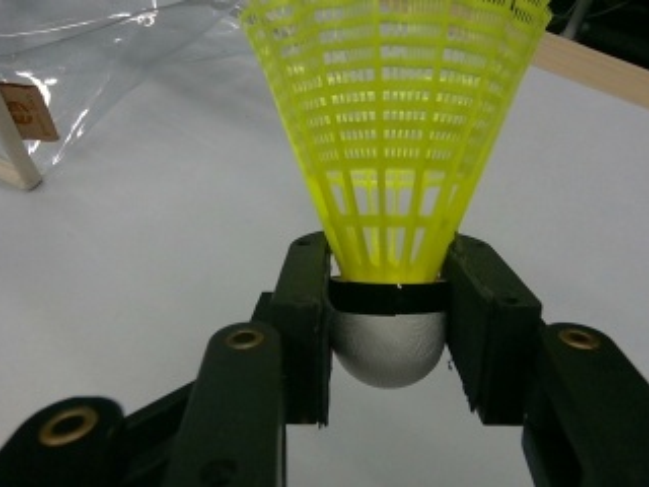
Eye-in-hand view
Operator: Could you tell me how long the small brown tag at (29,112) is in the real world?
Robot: roughly 3.0 cm
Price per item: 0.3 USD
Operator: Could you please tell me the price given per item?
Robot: 0.3 USD
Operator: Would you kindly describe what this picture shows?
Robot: A dark gripper is pinching the rounded white base of a yellow mesh shuttlecock over a light grey surface, with clear plastic and a small brown item at the upper left.
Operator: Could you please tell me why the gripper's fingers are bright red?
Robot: The gripper's fingers are actually black or very dark, not bright red.
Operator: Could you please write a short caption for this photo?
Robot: A black gripper holds a bright yellow shuttlecock above a pale surface.
